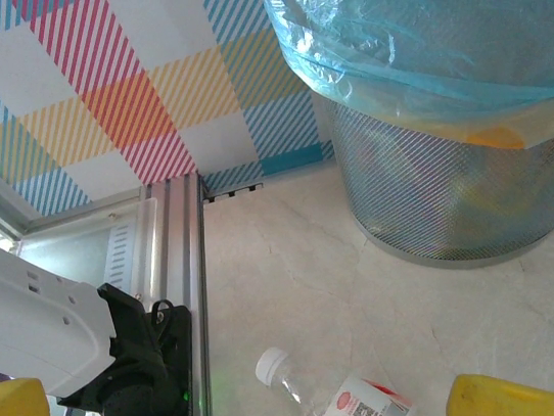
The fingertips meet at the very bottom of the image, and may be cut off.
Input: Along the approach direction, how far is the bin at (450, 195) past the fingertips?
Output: roughly 8.6 inches
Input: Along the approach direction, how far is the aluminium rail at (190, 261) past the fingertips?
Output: roughly 14.2 inches
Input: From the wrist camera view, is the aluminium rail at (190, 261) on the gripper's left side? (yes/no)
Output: yes
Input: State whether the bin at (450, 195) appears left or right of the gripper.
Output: right
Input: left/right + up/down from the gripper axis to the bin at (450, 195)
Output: right: 6.1 inches / down: 1.0 inches
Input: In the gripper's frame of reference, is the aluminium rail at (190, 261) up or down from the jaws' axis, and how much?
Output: down: 6.2 inches
